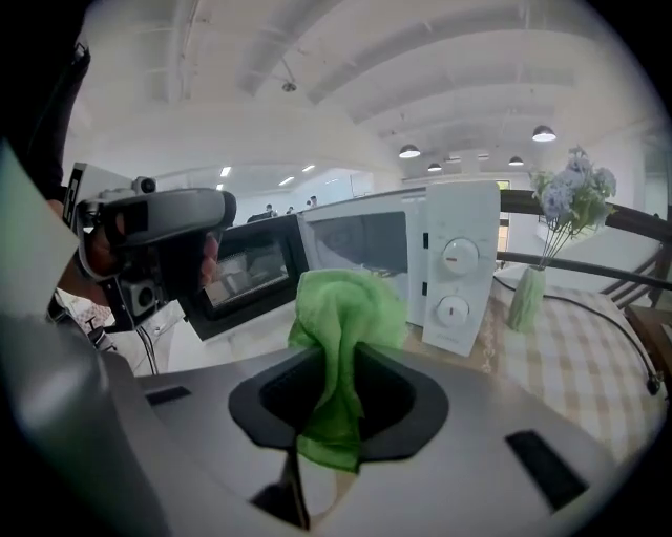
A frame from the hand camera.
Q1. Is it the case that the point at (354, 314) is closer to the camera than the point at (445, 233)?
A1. Yes

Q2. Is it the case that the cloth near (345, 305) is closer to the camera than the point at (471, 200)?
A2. Yes

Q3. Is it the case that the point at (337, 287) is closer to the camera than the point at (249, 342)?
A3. Yes

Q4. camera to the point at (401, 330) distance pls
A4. 110 millimeters

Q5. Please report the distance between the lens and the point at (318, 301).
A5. 109 millimeters

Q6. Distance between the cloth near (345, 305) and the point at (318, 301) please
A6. 19 millimeters

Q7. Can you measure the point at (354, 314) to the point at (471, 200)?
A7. 164 millimeters

